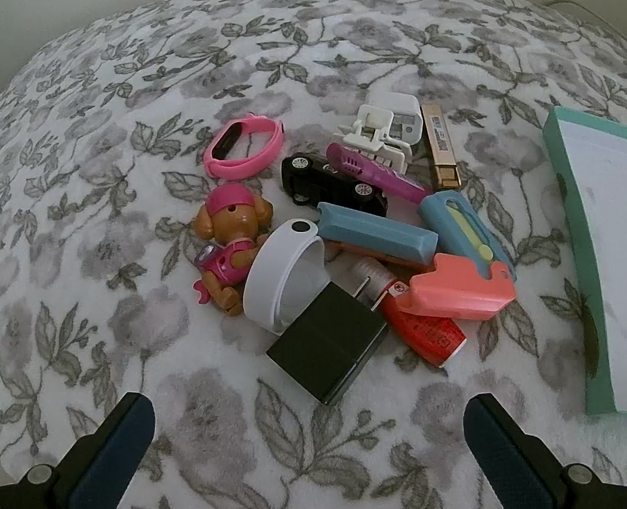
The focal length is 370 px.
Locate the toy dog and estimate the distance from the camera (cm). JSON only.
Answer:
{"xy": [231, 246], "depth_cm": 20.9}

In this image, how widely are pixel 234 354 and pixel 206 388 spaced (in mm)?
26

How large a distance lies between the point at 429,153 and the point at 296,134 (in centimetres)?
10.3

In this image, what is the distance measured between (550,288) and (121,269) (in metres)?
0.296

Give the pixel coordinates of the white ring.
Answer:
(282,279)

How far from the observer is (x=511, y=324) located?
193 millimetres

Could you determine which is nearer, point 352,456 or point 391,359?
point 352,456

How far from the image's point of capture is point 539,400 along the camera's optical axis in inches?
6.68

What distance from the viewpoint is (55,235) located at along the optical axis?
0.271m

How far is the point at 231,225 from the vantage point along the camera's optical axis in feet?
0.692

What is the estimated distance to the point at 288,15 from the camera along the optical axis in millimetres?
380

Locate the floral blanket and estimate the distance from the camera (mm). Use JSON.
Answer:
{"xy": [249, 478], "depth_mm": 171}

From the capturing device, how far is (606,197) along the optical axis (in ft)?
0.717

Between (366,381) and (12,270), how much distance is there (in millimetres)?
329

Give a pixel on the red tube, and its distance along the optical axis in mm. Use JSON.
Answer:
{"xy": [428, 332], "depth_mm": 179}

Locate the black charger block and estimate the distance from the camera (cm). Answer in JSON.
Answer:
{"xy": [330, 344], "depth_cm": 17.2}

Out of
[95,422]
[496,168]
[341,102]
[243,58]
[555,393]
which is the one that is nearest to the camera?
[555,393]

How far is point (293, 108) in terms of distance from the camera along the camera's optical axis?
0.960 feet

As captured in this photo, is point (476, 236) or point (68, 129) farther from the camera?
point (68, 129)

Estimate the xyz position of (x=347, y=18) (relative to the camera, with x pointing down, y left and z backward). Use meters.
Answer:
(-0.271, -0.039, -0.356)

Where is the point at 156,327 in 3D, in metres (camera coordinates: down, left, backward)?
(0.046, 0.102, -0.219)

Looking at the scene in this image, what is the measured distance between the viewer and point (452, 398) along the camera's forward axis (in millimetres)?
179

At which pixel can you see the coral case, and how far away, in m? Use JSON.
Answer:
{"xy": [458, 294], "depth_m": 0.170}
